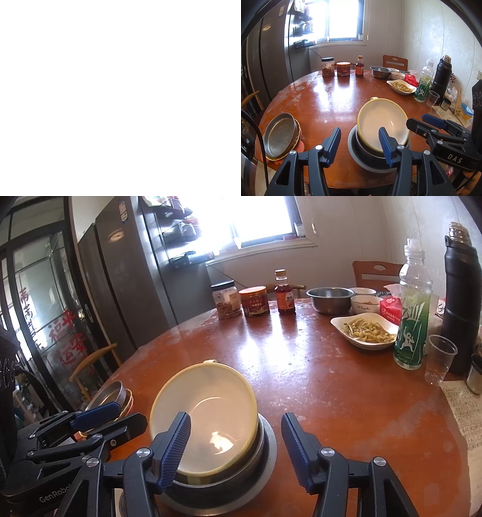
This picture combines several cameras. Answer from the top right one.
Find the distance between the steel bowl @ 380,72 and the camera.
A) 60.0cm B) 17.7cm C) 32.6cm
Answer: A)
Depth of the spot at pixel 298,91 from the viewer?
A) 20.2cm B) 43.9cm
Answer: B)
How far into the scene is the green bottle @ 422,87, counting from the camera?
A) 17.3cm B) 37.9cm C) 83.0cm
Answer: B)
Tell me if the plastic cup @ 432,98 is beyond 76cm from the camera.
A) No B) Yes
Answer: A)
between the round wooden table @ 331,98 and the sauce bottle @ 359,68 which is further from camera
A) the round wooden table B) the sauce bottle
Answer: B)
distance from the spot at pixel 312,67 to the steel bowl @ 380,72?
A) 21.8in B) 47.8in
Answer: B)
